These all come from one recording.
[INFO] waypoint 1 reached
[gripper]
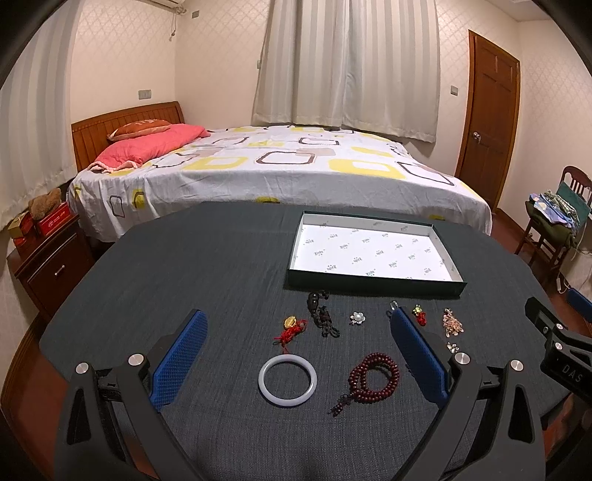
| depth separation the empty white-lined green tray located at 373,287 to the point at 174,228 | 18 cm |
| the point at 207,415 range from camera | 19 cm |
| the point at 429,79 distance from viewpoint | 134 cm |
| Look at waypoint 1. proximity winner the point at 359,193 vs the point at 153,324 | The point at 153,324 |
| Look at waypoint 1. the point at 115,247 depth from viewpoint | 45 cm |
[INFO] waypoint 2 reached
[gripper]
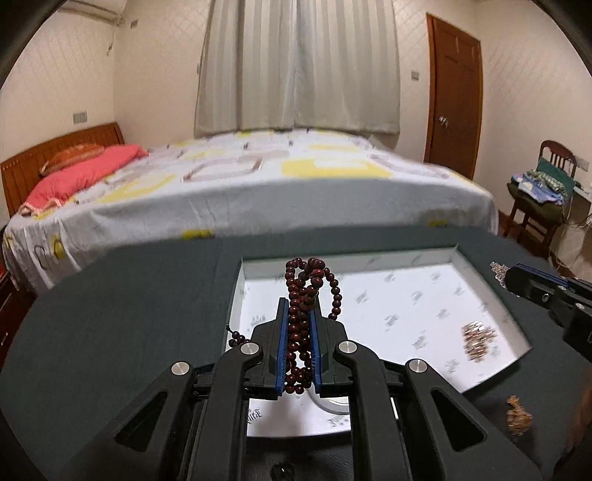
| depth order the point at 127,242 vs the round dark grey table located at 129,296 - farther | The point at 127,242 |
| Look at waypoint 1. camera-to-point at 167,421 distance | 17 cm |
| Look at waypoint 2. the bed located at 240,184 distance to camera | 45 cm |
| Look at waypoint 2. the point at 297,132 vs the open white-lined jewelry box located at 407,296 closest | The open white-lined jewelry box located at 407,296 |
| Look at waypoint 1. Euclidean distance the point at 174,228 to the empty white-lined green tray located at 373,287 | 50 cm |
